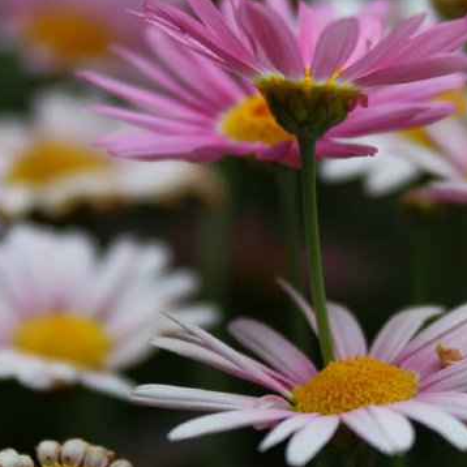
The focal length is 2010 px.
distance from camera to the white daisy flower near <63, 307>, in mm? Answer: 346
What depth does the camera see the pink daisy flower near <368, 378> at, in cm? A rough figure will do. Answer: 25
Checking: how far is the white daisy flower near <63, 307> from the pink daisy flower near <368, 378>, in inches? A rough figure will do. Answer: 4
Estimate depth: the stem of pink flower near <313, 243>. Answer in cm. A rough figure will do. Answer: 26
